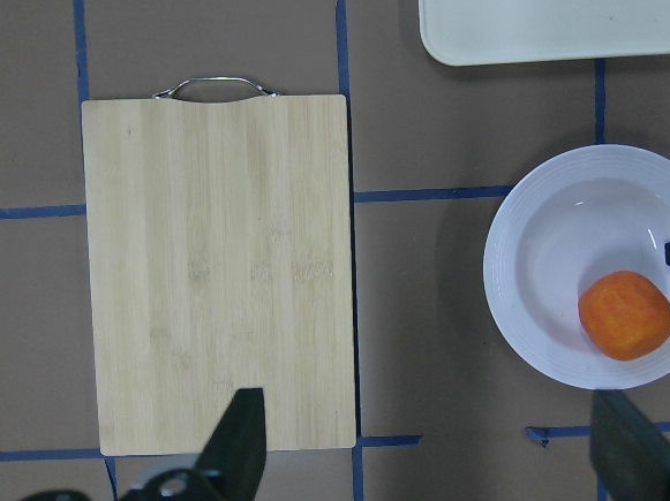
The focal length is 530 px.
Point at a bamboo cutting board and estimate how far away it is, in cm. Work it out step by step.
Pixel: (219, 229)
Endpoints: (92, 278), (351, 270)
Apparent size = √((351 - 92)² + (278 - 270)²) = 259 px
Actual size ≈ 24.0 cm
Distance = focal length · actual size / apparent size = 530 · 24.0 / 259 = 49.1 cm
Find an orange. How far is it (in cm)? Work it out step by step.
Pixel: (626, 316)
Endpoints: (602, 277), (649, 351)
Apparent size = √((649 - 602)² + (351 - 277)²) = 88 px
Actual size ≈ 7.2 cm
Distance = focal length · actual size / apparent size = 530 · 7.2 / 88 = 43.4 cm
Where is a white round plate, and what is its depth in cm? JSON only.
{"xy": [595, 212], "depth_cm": 49.9}
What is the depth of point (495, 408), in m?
0.519
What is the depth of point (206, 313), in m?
0.497
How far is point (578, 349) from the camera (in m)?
0.494
